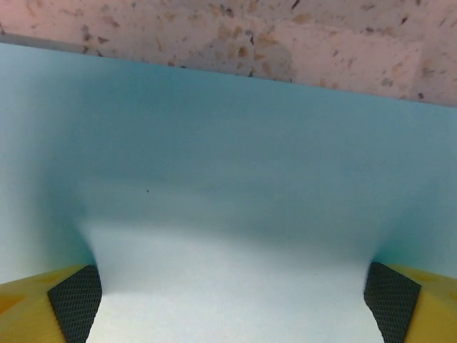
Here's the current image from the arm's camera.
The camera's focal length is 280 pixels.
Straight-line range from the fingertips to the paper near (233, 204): 27 mm.
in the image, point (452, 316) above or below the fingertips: Below.
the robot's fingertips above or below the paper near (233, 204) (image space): Below.
